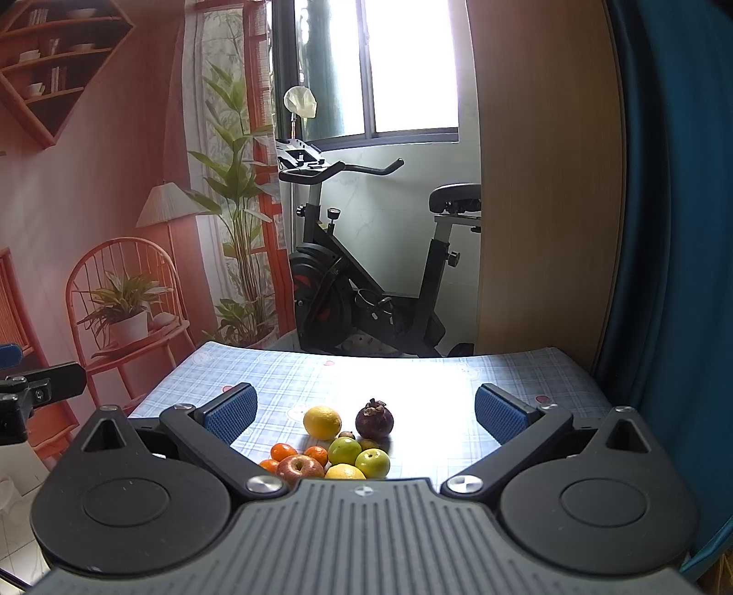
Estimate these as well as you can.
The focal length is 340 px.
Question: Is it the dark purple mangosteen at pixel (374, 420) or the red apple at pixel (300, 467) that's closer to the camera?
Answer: The red apple is in front.

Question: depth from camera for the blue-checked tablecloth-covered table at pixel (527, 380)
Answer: 596 mm.

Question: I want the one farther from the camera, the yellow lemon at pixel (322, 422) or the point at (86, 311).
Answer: The point at (86, 311) is the more distant one.

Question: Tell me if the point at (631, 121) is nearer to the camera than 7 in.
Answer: no

